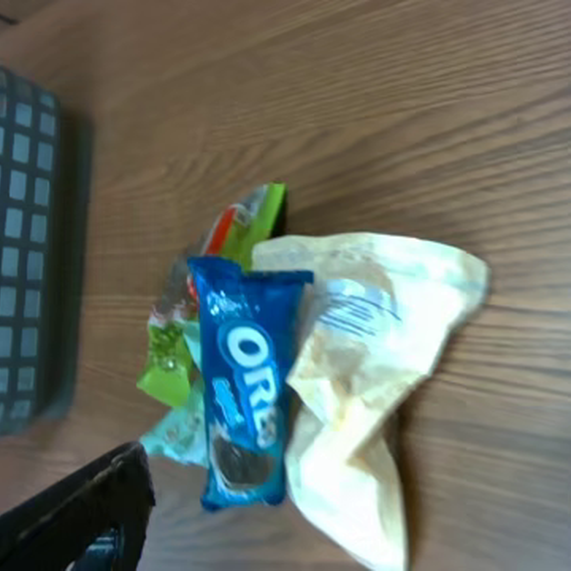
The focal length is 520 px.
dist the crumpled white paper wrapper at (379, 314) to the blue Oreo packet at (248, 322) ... 3 inches.
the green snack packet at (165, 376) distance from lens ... 14 inches.
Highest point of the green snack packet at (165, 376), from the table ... 3 inches.
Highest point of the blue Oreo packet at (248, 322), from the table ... 5 inches.
